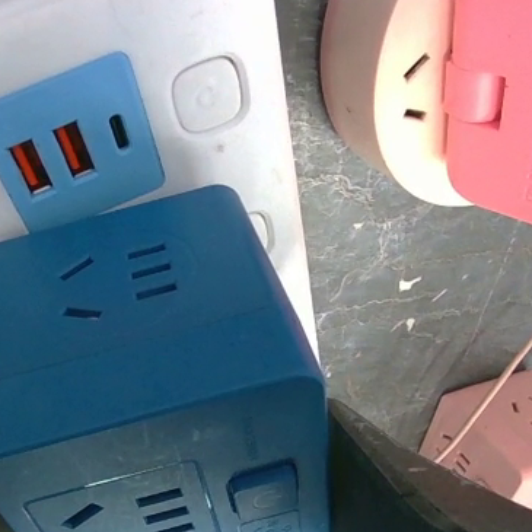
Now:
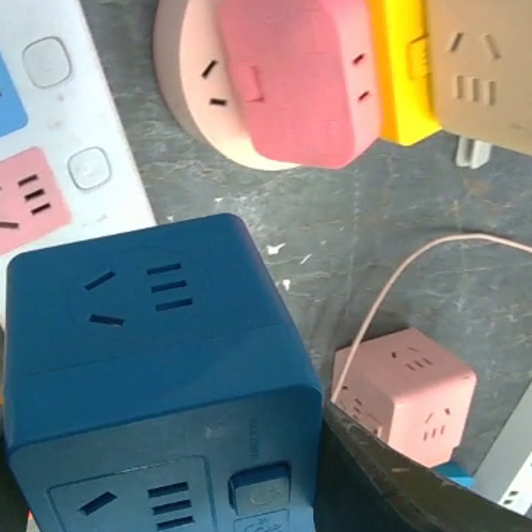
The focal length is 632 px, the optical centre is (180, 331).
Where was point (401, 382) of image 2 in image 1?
[528, 448]
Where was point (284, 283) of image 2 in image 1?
[408, 322]
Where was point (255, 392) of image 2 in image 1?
moved
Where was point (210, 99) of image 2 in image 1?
[405, 110]
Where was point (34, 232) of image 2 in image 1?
hidden
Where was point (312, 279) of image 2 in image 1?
[440, 317]
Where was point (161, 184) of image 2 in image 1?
hidden
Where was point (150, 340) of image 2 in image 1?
moved
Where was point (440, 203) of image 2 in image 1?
out of view
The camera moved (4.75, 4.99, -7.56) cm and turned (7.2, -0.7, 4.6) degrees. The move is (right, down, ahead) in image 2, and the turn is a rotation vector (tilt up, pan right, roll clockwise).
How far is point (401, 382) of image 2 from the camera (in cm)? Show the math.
Match in image 1: (528, 448)
Lens distortion: small
Corrected for the turn = (528, 448) rotated by (-7.2, 0.7, -4.6) degrees = (560, 503)
Disparity in x = 560 - 401 = 159 px
Pixels from centre = 560 - 180 = 380 px
Depth = (focal length * move right - pixels from centre * move ahead) / disparity = (632 * 4.75 - 380 * (-7.56)) / 159 = (3002 - (-2872.8)) / 159 = 5874.8 / 159 = 36.9 cm
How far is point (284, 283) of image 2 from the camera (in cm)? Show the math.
Match in image 1: (408, 322)
Lens distortion: small
Corrected for the turn = (408, 322) rotated by (-7.2, 0.7, -4.6) degrees = (420, 383)
Disparity in x = 420 - 284 = 136 px
Pixels from centre = 420 - 180 = 240 px
Depth = (focal length * move right - pixels from centre * move ahead) / disparity = (632 * 4.75 - 240 * (-7.56)) / 136 = (3002 - (-1814.4)) / 136 = 4816.4 / 136 = 35.4 cm
